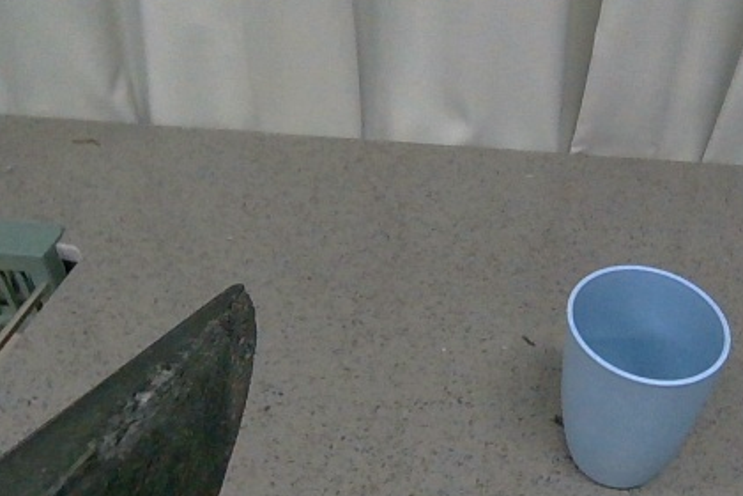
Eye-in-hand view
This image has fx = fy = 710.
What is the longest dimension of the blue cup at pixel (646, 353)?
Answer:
Somewhere around 115 mm.
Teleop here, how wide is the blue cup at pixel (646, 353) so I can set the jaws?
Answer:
Just about 71 mm.
